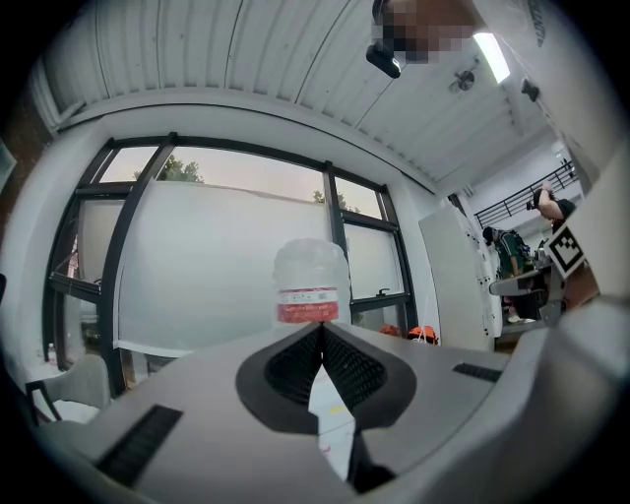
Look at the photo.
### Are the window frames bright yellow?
No, they're dark, almost black

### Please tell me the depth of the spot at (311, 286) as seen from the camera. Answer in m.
0.43 metres.

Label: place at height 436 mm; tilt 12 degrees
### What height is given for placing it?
436 mm

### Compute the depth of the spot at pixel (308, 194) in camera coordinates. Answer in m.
1.41 metres.

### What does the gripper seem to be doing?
Reaching toward a clear plastic container

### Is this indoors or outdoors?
Indoors, in a room with large windows

